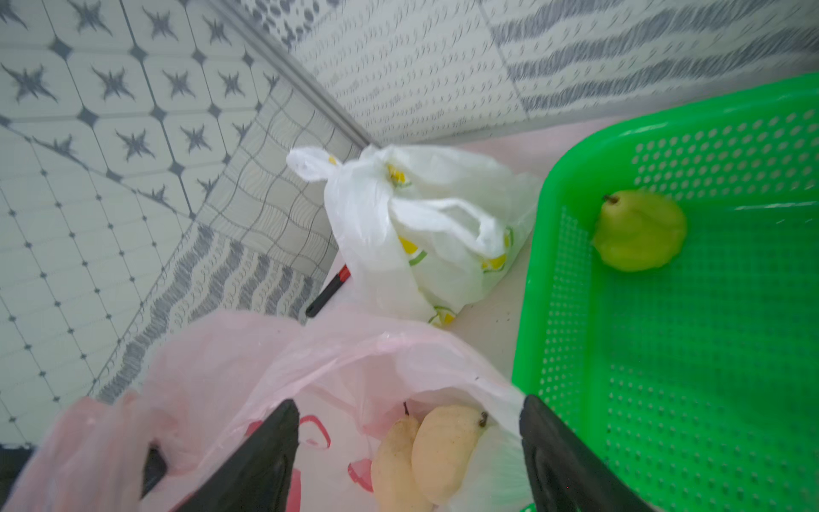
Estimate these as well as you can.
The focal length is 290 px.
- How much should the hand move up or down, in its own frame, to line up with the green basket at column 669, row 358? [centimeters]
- down 9.4 cm
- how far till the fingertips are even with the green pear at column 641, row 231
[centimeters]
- ~15.5 cm
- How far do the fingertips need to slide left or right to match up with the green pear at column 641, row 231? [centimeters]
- right 19.1 cm
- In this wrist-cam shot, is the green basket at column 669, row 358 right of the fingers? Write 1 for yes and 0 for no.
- 1
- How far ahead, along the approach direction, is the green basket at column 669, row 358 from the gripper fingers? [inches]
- ~4.5 in
